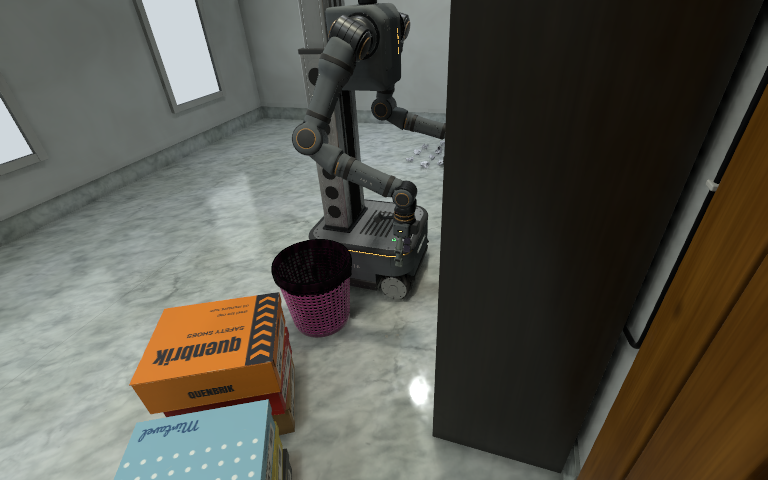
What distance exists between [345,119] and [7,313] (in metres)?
1.692

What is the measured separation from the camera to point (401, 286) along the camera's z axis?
5.006 feet

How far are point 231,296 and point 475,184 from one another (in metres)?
1.355

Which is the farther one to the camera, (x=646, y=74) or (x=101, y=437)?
(x=101, y=437)

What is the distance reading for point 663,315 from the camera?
21.64 inches

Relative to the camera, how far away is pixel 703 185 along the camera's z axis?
0.514 metres

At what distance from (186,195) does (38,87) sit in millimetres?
956

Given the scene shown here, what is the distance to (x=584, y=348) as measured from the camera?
743 mm

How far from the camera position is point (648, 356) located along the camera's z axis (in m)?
0.580

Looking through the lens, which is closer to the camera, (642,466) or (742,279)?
(742,279)

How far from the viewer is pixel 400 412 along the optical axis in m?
1.154

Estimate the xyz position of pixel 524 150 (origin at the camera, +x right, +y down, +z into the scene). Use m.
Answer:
(0.216, -0.138, 0.576)

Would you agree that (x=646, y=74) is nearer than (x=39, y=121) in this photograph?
Yes

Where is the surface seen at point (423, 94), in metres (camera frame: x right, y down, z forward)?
(0.367, -1.351, 3.476)

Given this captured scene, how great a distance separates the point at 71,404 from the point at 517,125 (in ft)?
5.157

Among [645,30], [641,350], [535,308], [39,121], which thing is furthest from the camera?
[39,121]

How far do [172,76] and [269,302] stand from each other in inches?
108.87

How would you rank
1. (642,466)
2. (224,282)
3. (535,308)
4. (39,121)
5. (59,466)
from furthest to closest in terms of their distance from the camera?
(39,121) → (224,282) → (59,466) → (535,308) → (642,466)

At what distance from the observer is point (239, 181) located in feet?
8.876

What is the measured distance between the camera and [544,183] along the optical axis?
59.4cm

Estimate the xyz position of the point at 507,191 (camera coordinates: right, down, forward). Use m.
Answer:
(0.204, -0.080, 0.620)

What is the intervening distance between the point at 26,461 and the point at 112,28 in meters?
2.629

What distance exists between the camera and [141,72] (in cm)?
274.6
